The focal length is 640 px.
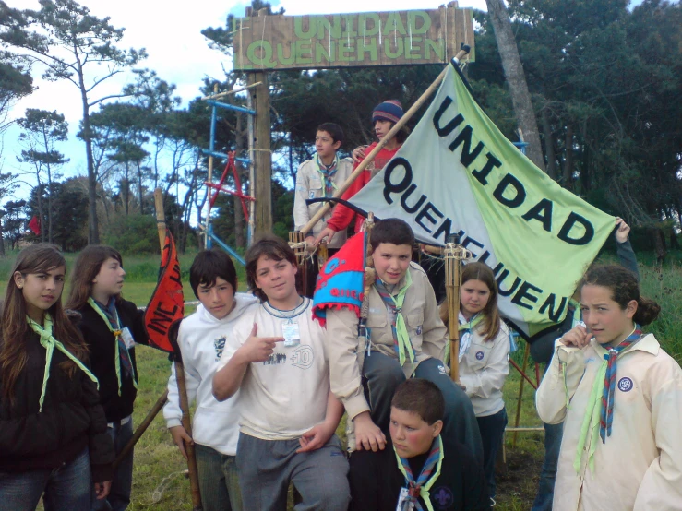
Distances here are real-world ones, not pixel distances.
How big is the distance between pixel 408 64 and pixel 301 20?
1262mm

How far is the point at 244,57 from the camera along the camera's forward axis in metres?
7.19

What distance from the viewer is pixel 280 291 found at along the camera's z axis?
3215mm

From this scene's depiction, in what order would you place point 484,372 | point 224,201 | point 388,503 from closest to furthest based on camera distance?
point 388,503 < point 484,372 < point 224,201

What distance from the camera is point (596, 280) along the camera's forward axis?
2967 mm

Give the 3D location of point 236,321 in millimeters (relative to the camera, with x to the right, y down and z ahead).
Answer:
(-580, 367, 3568)

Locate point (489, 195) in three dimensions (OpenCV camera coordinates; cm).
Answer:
(102, -41, 441)

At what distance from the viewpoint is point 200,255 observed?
358cm

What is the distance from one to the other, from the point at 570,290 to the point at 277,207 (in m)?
19.2

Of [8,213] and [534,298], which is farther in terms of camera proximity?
[8,213]

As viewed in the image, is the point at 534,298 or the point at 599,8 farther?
the point at 599,8

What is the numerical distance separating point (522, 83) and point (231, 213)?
19832 mm

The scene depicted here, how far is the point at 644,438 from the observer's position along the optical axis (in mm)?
2734

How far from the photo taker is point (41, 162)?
3581 cm

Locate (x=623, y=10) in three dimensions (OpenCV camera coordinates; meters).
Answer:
(9.07, -7.87, 20.61)

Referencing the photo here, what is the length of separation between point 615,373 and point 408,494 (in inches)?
41.8

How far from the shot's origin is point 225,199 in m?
28.3

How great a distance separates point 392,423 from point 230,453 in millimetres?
1044

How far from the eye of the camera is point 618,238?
13.3 feet

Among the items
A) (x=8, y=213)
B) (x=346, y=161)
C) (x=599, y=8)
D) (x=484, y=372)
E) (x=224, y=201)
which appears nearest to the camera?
(x=484, y=372)

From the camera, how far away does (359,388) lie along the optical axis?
118 inches

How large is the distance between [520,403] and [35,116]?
3296 centimetres

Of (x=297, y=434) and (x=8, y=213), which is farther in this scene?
(x=8, y=213)
